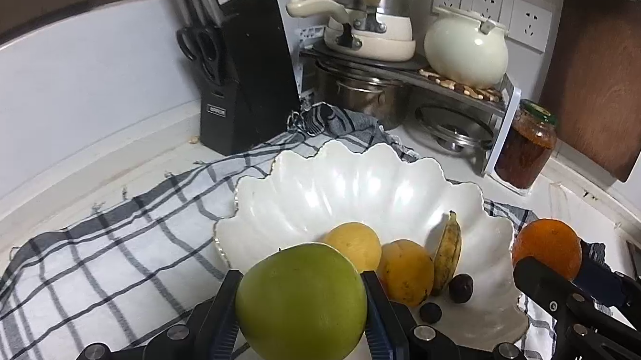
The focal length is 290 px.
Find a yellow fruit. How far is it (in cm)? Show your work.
Location: (353, 244)
Opposite edges: (337, 226), (379, 263)
Span in the image = sqrt((379 - 337)^2 + (263 - 226)^2) = 56 px
Actual span: about 4.8 cm
Depth = focal length * actual span / span in the image = 290 * 4.8 / 56 = 24.9 cm
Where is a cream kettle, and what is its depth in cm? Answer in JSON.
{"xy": [467, 52], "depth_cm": 37.5}
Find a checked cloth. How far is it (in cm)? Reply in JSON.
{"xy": [88, 259], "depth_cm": 26.4}
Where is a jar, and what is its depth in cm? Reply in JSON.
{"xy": [526, 151], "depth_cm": 38.0}
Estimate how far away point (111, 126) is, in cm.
35.8
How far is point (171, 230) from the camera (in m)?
0.312
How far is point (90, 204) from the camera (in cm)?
33.6
